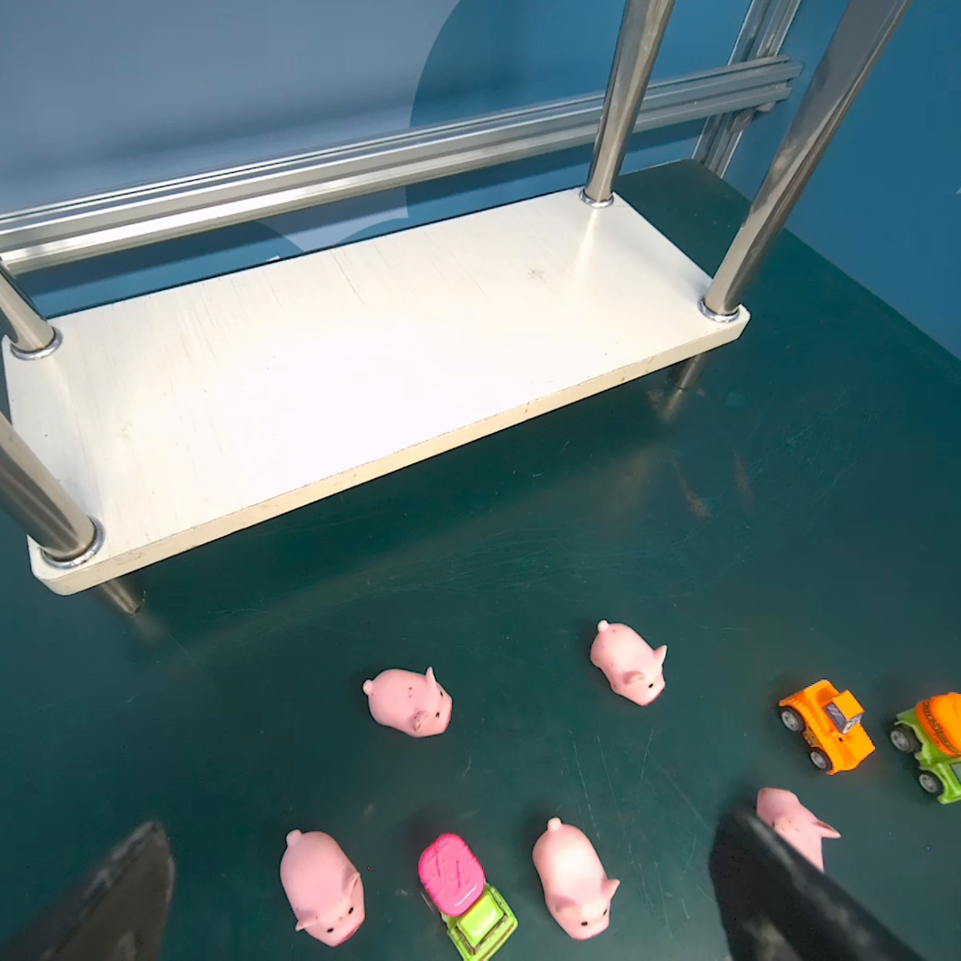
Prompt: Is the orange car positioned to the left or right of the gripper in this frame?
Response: Should be right.

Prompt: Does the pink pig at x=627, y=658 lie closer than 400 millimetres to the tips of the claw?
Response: Yep.

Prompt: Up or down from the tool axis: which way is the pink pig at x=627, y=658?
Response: Move down.

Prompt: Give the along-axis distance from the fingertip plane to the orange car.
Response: I'd say 165 millimetres.

